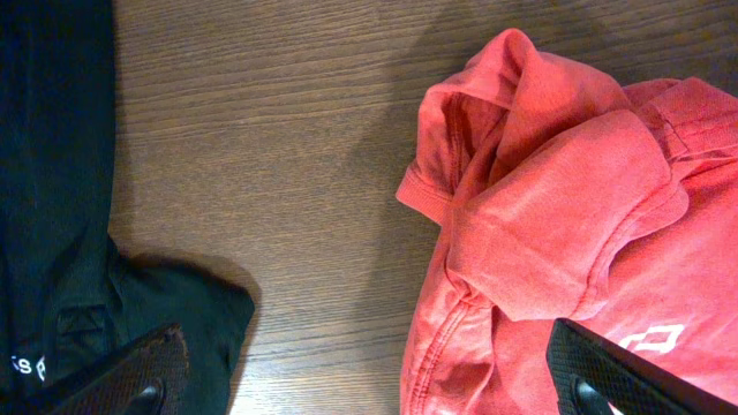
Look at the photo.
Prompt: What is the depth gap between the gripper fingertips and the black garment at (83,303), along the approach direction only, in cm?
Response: Approximately 12.7 cm.

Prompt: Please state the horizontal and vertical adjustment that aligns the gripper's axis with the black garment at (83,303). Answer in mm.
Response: Left: 195 mm; down: 98 mm.

